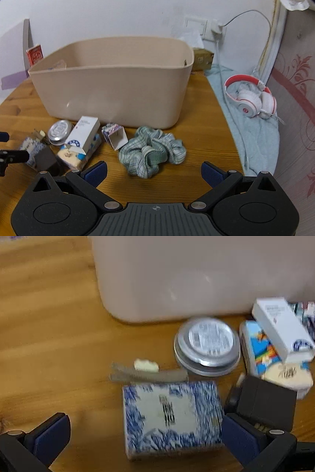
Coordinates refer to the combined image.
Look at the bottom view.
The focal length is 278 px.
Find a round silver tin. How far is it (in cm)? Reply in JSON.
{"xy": [206, 346], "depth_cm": 20.5}
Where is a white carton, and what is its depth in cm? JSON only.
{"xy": [283, 326], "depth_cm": 19.6}
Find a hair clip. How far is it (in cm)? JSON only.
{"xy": [147, 375], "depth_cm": 20.1}
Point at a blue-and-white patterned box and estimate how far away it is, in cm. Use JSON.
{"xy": [170, 418], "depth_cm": 16.5}
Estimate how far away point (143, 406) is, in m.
0.169
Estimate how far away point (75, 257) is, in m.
0.321
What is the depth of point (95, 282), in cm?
28.6
